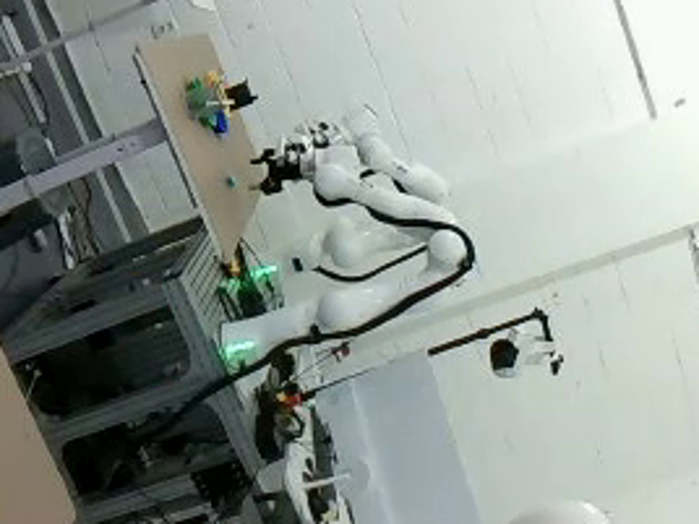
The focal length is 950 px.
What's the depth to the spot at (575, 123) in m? 3.97
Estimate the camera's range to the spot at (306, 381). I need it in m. 3.12
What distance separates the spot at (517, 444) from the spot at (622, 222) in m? 1.13
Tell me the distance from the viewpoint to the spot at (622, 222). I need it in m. 4.06
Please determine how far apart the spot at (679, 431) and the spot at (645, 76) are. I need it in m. 1.65
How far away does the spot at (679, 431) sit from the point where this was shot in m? 4.26
